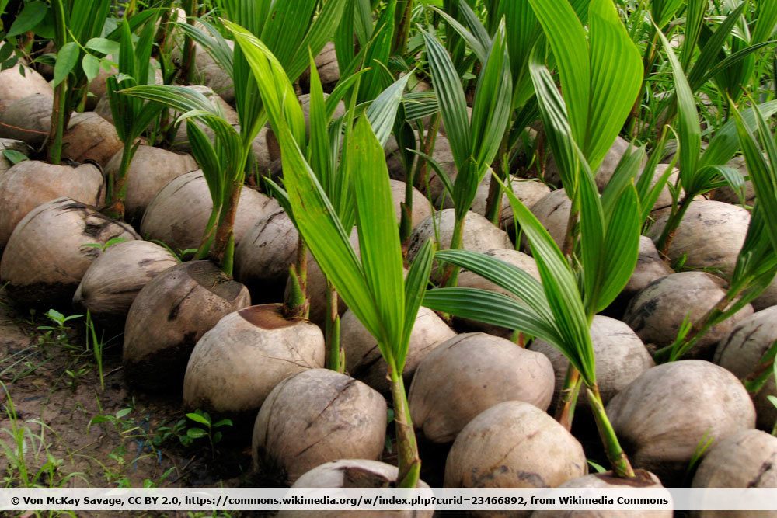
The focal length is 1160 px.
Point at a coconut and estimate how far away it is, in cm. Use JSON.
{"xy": [475, 383], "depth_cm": 167.1}
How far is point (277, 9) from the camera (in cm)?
178.8
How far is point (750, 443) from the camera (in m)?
1.544
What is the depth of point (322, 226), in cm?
142.6
